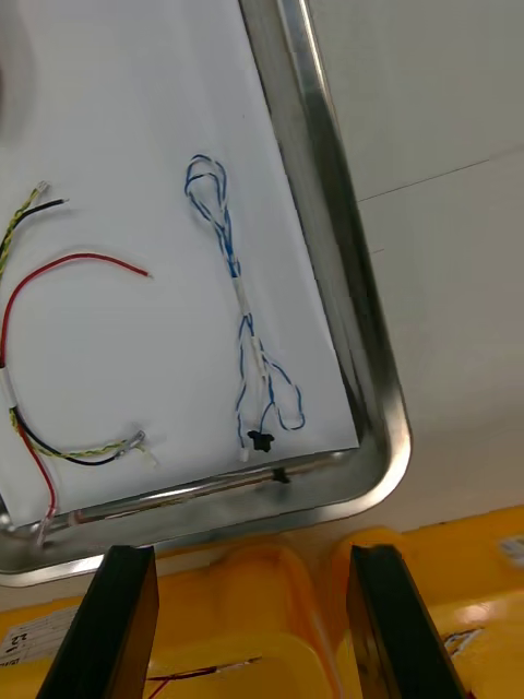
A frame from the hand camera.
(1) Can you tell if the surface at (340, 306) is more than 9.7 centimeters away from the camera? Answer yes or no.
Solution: Yes
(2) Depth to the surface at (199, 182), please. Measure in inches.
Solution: 7.9 inches
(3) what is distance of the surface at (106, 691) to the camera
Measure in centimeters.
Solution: 6.8 centimeters
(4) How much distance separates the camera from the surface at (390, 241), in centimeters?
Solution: 20.6 centimeters
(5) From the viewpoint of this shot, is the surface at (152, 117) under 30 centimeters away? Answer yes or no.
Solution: Yes
